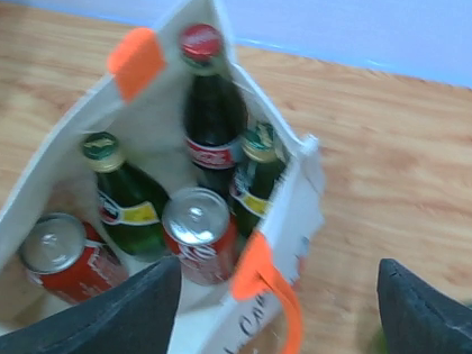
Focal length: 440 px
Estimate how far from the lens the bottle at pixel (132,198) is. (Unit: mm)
About 358 millimeters
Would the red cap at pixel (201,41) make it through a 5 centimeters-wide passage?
Yes
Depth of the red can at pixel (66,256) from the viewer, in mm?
About 349 millimeters
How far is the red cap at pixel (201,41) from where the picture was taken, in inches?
About 11 inches
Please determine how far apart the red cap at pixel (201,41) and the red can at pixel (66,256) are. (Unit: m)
About 0.20 meters
